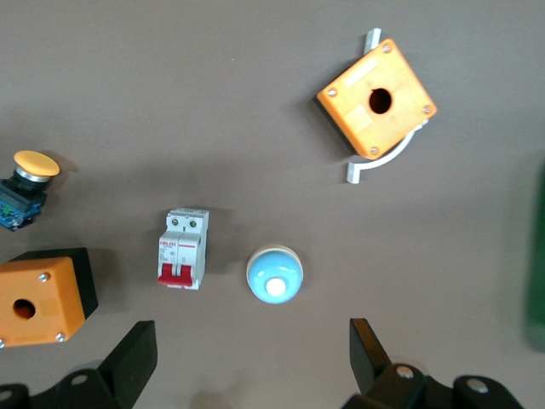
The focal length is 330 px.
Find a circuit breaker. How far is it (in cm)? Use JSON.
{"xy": [182, 244], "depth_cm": 30.9}
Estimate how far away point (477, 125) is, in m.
0.36
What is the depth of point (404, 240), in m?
0.38
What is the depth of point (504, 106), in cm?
35.4
